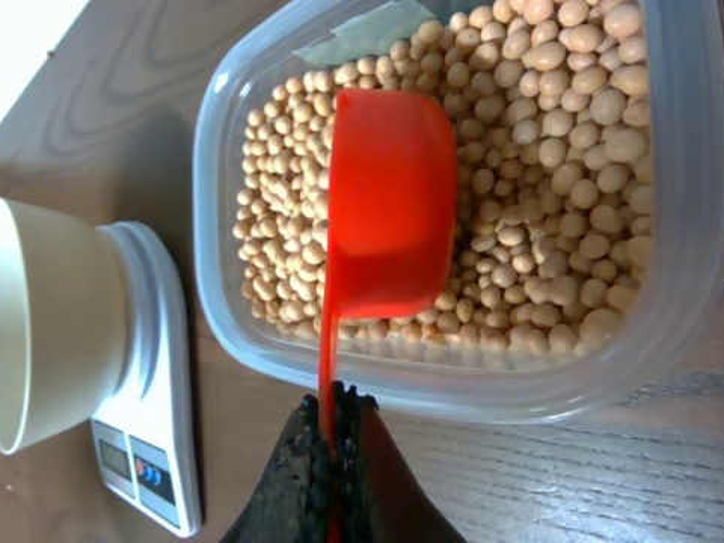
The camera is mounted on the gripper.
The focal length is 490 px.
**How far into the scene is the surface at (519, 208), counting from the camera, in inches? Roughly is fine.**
approximately 5 inches

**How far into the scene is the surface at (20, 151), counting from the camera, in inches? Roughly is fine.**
approximately 25 inches

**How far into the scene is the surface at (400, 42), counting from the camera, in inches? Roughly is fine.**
approximately 6 inches

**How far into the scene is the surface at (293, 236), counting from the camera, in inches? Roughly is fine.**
approximately 7 inches

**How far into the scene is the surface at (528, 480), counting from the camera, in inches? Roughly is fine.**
approximately 7 inches

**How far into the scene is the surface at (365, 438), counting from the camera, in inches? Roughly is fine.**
approximately 3 inches

